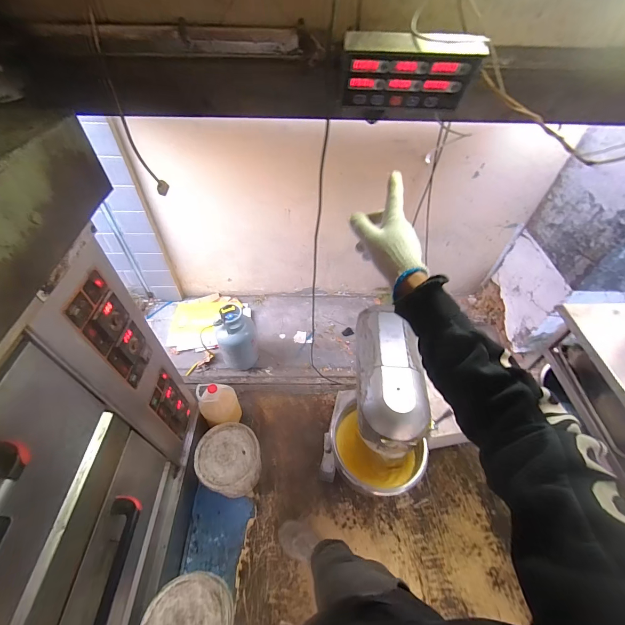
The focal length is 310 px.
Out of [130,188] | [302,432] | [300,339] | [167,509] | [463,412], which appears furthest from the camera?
[300,339]

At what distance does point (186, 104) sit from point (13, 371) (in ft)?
1.970

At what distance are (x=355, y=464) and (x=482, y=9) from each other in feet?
4.236

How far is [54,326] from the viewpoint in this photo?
2.019ft

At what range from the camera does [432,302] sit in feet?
1.285

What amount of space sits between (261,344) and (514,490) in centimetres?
241.1

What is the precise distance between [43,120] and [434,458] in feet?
5.431

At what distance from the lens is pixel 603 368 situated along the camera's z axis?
924 millimetres

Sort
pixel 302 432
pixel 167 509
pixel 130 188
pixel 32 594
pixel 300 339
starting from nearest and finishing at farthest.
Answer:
pixel 32 594 → pixel 167 509 → pixel 302 432 → pixel 130 188 → pixel 300 339

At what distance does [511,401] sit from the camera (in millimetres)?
349

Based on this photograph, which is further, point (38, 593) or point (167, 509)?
point (167, 509)

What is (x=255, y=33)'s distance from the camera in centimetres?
55.3

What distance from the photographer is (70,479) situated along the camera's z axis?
0.672 metres

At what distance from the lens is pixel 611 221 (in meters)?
1.870

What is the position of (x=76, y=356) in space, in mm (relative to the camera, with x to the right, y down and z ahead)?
(-529, 99, 686)

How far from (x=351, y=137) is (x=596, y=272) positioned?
1.877 metres

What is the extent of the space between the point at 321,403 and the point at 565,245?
2.043 m

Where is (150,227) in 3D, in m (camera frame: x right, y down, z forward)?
(-1.253, -0.658, 2.368)

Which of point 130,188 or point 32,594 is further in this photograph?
point 130,188

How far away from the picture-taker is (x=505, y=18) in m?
0.544

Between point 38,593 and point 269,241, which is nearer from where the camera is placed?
point 38,593

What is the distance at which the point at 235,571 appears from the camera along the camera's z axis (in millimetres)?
1123

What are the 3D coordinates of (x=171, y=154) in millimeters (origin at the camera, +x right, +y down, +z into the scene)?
(-943, -1054, 2045)
